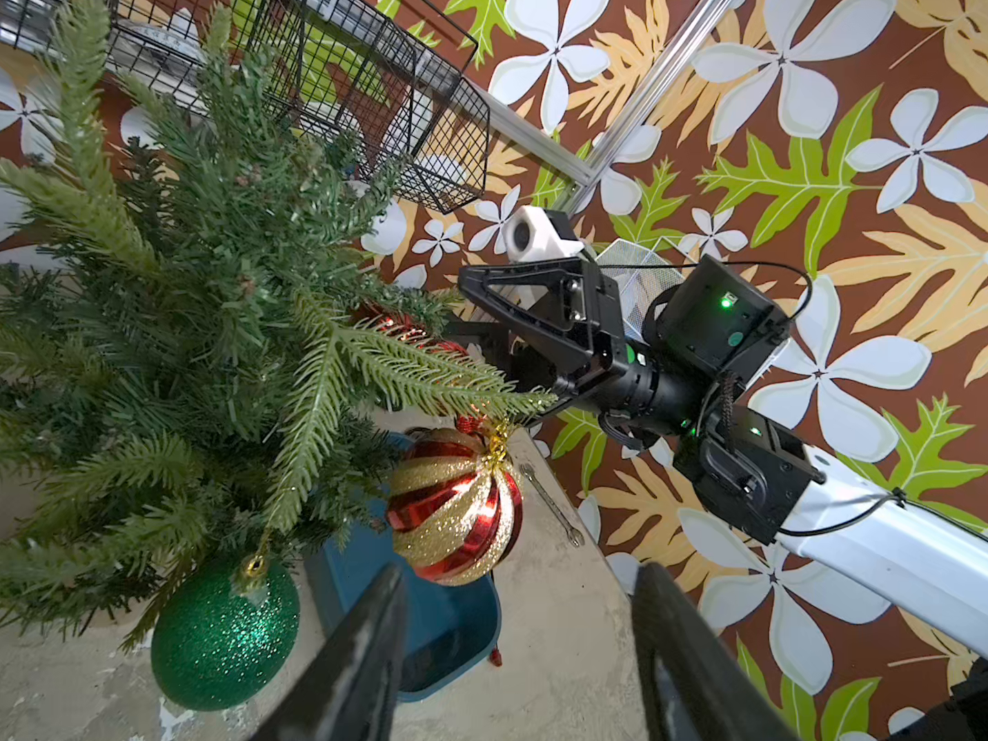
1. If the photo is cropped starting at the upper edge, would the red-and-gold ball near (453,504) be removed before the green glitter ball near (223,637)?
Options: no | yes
yes
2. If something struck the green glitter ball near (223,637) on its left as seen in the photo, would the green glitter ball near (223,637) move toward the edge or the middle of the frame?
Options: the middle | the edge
the middle
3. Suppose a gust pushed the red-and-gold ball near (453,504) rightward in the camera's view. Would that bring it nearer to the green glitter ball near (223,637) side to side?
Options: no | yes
no
